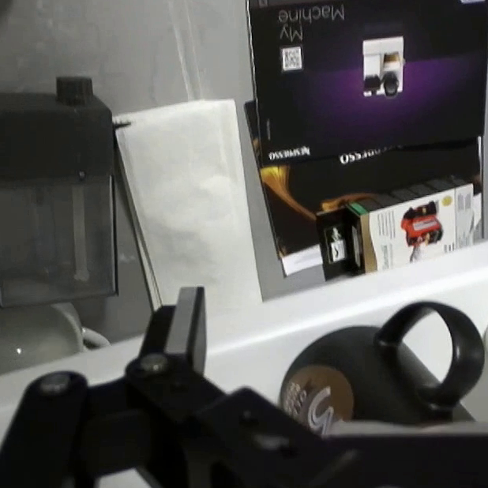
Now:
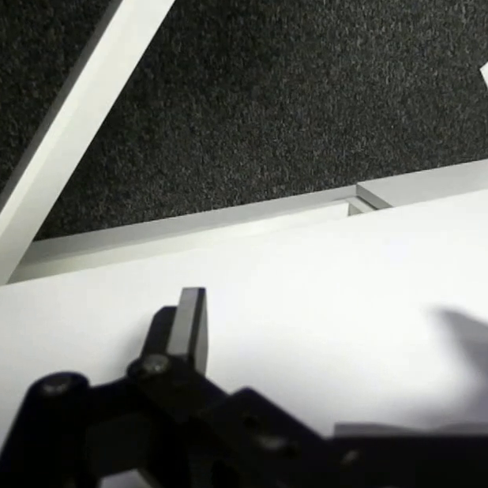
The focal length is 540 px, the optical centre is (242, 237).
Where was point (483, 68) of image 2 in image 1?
out of view
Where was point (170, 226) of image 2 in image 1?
hidden
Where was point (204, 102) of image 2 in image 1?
hidden
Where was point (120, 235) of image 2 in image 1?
hidden
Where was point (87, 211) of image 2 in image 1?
hidden
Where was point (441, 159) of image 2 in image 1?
hidden
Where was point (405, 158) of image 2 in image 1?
hidden
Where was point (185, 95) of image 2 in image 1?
hidden
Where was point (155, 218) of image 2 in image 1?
hidden
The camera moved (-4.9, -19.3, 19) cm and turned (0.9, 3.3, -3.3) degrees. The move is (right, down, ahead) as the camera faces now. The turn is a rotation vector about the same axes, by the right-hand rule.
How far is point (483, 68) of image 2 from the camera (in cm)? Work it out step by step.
Same point in image 1: out of view, so can't triangulate
Depth ≈ 99.5 cm
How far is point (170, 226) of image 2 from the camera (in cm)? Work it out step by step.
Same point in image 1: hidden, so can't triangulate
Depth ≈ 88.5 cm
